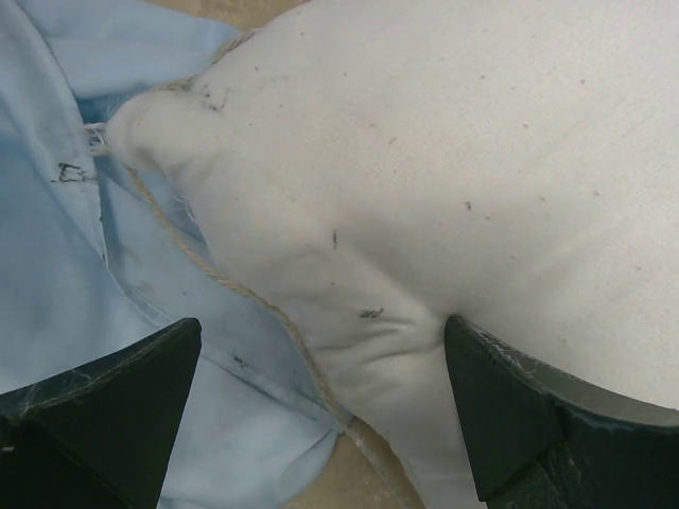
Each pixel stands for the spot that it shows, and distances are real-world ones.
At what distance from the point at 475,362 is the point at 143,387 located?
0.291ft

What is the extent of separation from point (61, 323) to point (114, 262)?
1.37 inches

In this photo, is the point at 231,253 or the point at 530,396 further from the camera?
the point at 231,253

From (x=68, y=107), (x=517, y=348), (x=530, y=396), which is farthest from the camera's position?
(x=68, y=107)

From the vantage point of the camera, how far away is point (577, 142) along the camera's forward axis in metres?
0.127

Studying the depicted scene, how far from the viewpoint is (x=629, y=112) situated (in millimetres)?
127

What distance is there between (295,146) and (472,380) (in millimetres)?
90

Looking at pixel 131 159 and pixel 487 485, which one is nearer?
pixel 487 485

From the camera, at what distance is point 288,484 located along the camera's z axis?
0.196 metres

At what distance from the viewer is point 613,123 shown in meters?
0.127

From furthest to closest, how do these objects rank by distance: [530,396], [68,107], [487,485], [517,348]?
[68,107], [517,348], [487,485], [530,396]

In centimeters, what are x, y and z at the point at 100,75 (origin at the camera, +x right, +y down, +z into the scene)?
(-12.0, -8.9, 20.0)

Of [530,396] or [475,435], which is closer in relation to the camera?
[530,396]

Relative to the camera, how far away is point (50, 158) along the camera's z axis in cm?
18.5

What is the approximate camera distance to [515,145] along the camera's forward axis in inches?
5.03

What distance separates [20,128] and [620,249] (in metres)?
0.245

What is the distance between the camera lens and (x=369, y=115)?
13.3cm

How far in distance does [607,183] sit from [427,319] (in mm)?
70

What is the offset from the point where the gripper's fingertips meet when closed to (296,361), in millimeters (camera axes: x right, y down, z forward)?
(-16, 27, 60)

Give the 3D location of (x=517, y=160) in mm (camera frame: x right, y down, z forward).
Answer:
(54, -30, 127)

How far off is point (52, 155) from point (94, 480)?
160mm

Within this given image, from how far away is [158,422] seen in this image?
0.113m

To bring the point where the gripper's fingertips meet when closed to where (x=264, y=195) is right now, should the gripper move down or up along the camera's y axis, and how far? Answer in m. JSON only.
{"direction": "up", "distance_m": 0.045}

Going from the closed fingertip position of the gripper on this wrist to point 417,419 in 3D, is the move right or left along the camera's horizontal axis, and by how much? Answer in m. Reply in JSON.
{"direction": "right", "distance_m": 0.034}

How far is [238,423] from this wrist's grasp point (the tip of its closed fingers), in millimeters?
81

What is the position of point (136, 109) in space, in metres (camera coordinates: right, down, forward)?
(-0.075, -0.053, 0.147)

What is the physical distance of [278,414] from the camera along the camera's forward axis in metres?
0.200
